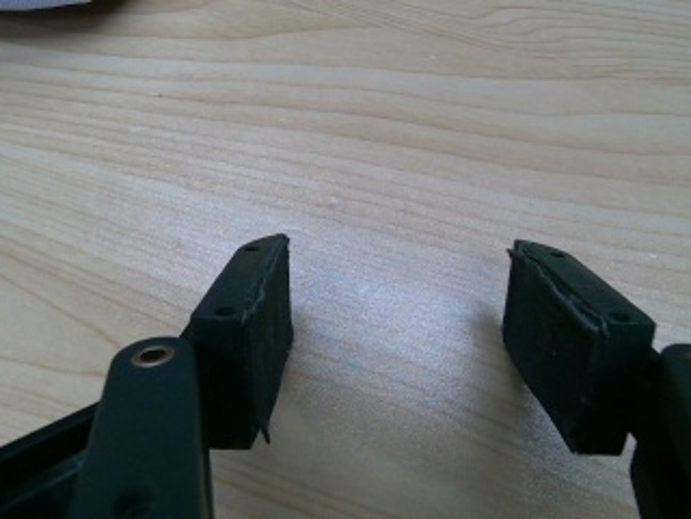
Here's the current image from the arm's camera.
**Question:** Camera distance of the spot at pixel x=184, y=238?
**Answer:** Roughly 12.1 cm from the viewpoint.

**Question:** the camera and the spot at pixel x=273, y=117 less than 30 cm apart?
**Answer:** Yes

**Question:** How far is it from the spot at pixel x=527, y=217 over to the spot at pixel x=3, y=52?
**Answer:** roughly 17.4 cm

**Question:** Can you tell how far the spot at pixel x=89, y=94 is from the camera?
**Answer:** 14.7 cm from the camera.

